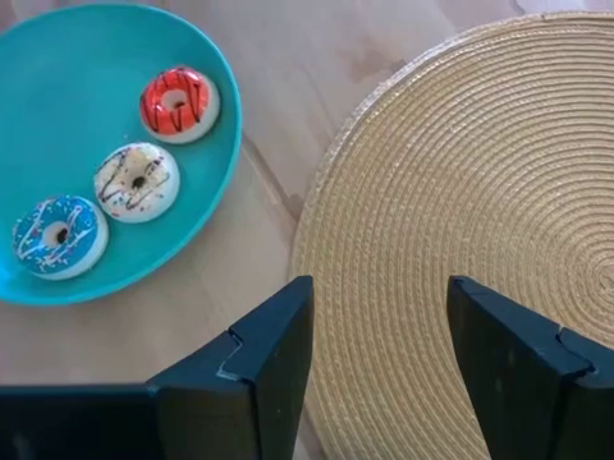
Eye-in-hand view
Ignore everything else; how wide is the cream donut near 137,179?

48 millimetres

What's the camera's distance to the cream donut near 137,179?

240 millimetres

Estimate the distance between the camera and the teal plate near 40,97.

275 millimetres

